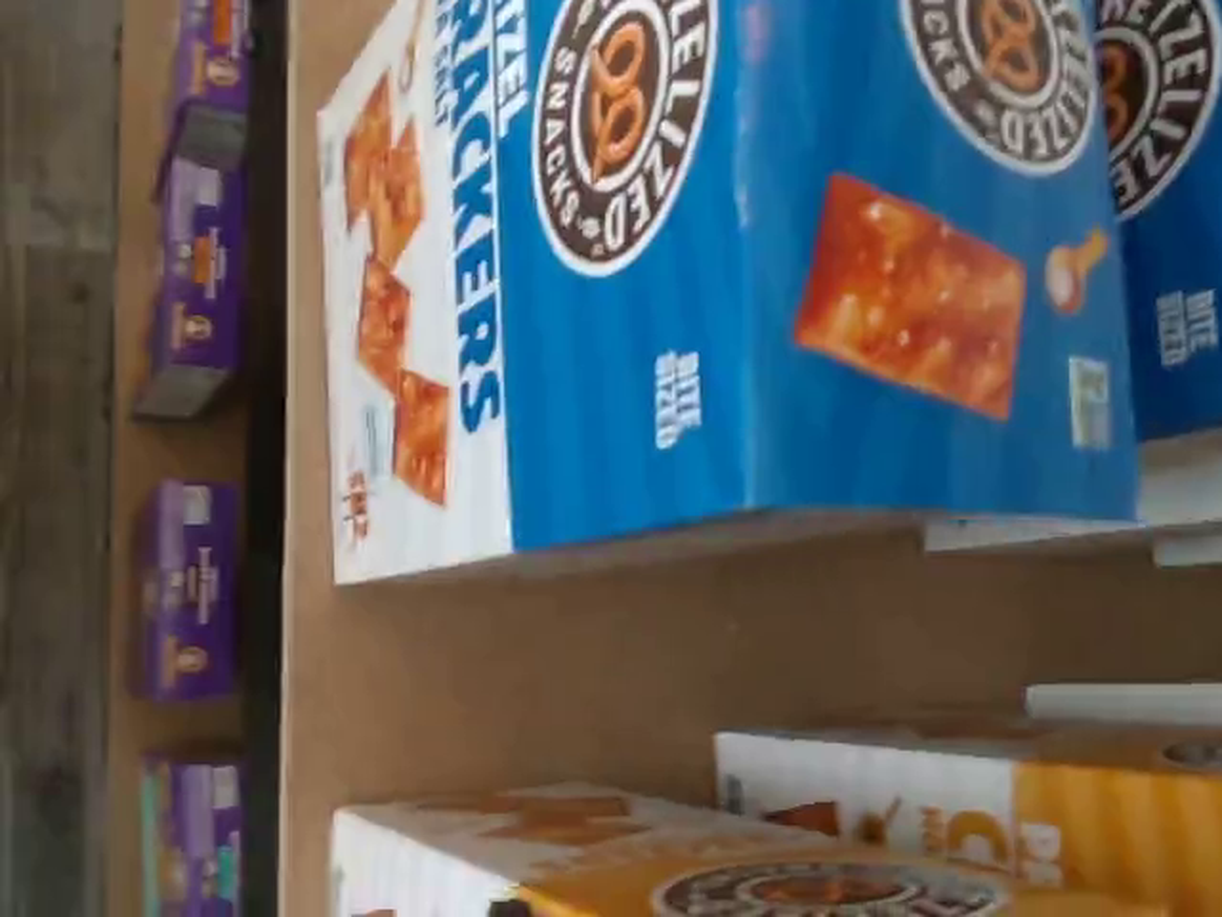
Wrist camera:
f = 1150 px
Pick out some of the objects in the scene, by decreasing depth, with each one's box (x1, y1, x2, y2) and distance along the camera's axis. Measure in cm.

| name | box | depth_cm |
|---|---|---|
| purple snack box | [158, 0, 250, 185] | 78.3 |
| purple snack box | [136, 159, 244, 418] | 75.9 |
| purple snack box | [134, 481, 237, 701] | 73.4 |
| purple snack box | [141, 755, 242, 917] | 71.7 |
| yellow cracker box | [716, 716, 1222, 915] | 23.2 |
| yellow cracker box | [332, 785, 1165, 917] | 22.8 |
| blue pretzel cracker box | [1096, 0, 1222, 439] | 22.6 |
| blue pretzel cracker box | [319, 0, 1136, 581] | 18.5 |

